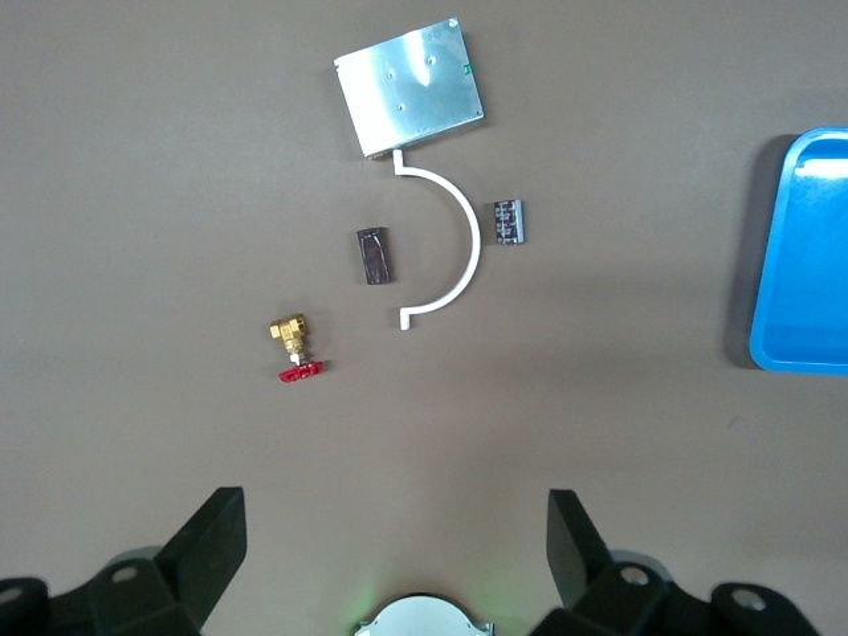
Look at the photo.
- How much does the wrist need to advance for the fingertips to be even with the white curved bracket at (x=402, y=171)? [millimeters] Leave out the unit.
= 405
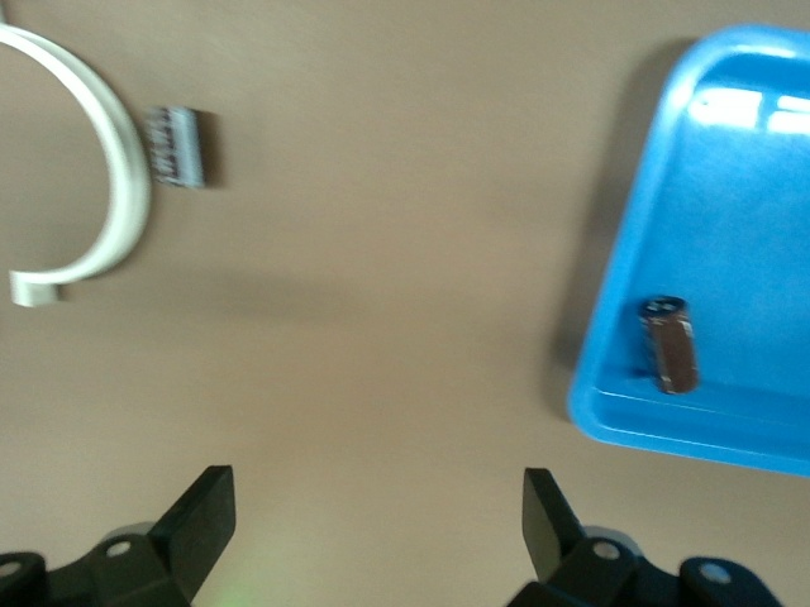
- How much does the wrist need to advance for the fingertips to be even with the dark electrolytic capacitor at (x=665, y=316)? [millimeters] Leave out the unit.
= 150
